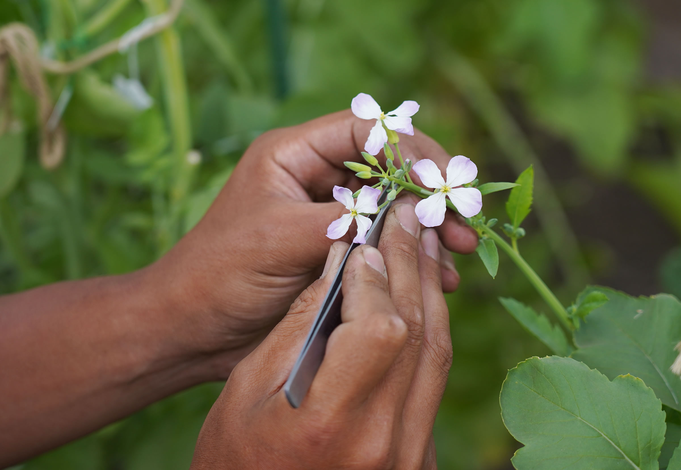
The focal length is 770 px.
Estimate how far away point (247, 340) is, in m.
0.465
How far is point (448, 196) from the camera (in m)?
0.349
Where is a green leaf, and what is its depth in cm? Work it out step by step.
Pixel: (538, 326)
Endpoints: (500, 297), (571, 352)
Apparent size = √((571 − 500)² + (352 − 297)²) = 90 px
Real size ≈ 4.3 cm
Distance = focal length × real size ÷ apparent size = 770 × 4.3 ÷ 90 = 36.8 cm
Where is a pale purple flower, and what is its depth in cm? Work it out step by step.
Pixel: (447, 189)
Endpoints: (421, 223), (471, 161)
Apparent size = √((471 − 421)² + (223 − 161)²) = 80 px
Real size ≈ 3.6 cm
Distance = focal length × real size ÷ apparent size = 770 × 3.6 ÷ 80 = 34.6 cm
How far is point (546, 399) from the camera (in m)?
0.328
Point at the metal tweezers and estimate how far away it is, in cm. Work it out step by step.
Pixel: (327, 319)
Endpoints: (290, 401), (388, 189)
Apparent size = √((388 − 290)² + (401 − 189)²) = 234 px
Real size ≈ 9.8 cm
Distance = focal length × real size ÷ apparent size = 770 × 9.8 ÷ 234 = 32.2 cm
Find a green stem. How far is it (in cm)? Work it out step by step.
Pixel: (512, 255)
Endpoints: (391, 176), (573, 327)
Apparent size = √((573 − 391)² + (327 − 176)²) = 236 px
Real size ≈ 11.5 cm
Distance = focal length × real size ÷ apparent size = 770 × 11.5 ÷ 236 = 37.5 cm
